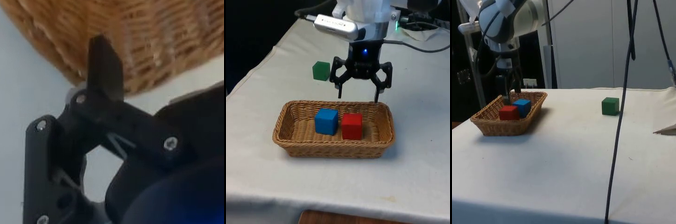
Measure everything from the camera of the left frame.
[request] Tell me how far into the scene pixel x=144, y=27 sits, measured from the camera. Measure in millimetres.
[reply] 342mm
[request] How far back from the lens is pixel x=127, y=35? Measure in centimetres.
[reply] 34.2cm
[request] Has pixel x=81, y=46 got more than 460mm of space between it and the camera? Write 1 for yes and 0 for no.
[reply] 0
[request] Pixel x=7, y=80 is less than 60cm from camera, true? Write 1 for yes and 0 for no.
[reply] 1
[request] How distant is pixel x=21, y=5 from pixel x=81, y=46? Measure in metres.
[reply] 0.047m
